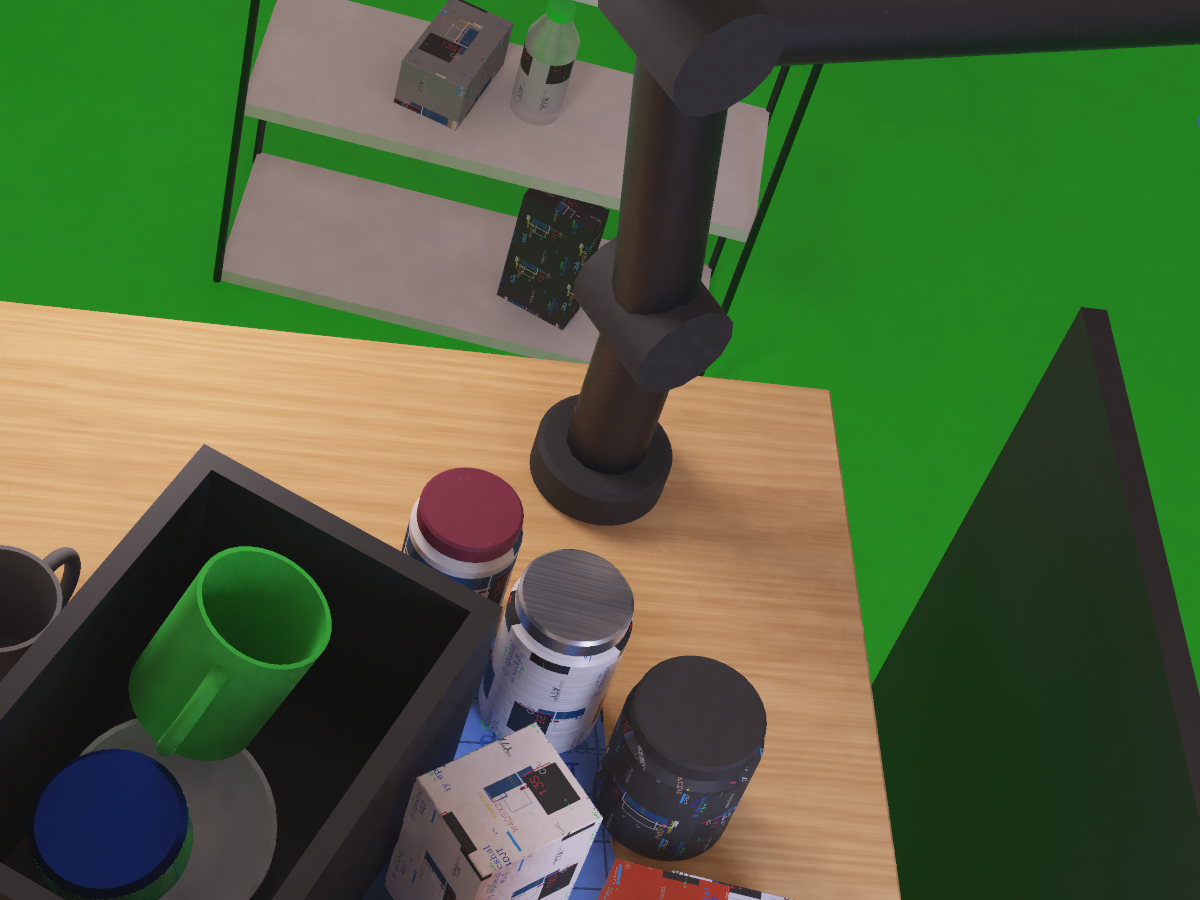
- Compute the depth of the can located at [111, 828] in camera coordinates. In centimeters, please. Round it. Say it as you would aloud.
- one hundred twenty-seven centimetres
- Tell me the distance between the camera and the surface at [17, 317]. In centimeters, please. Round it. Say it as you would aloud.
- one hundred sixty-four centimetres
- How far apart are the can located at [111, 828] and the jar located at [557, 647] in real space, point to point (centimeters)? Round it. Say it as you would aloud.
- twenty-nine centimetres
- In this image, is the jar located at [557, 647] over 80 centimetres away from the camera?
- yes
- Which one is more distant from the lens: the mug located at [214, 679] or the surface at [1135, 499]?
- the surface at [1135, 499]
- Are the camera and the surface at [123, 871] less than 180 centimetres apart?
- yes
